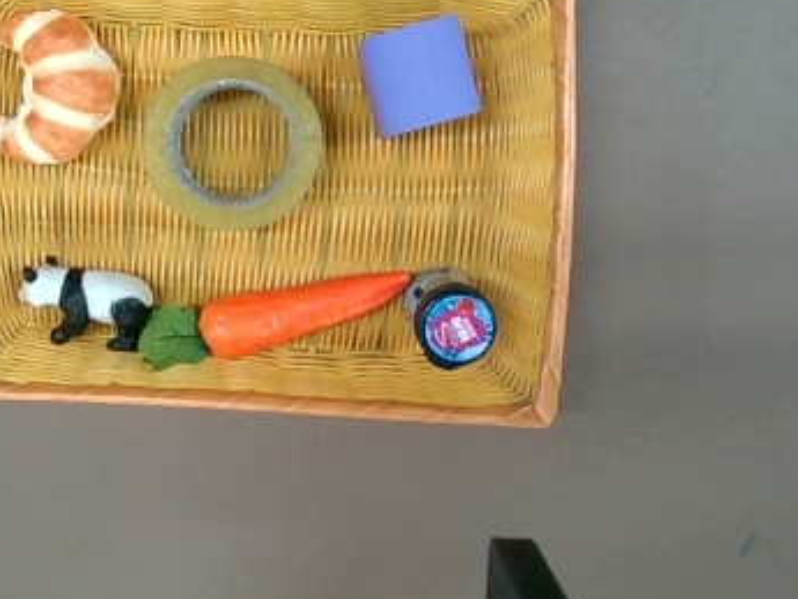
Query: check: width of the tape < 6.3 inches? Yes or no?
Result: Yes
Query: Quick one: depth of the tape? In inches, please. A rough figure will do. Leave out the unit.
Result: 23
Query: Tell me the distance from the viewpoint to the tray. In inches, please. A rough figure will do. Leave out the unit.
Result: 23
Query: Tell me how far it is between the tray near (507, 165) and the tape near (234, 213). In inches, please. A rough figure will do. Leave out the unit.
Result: 7
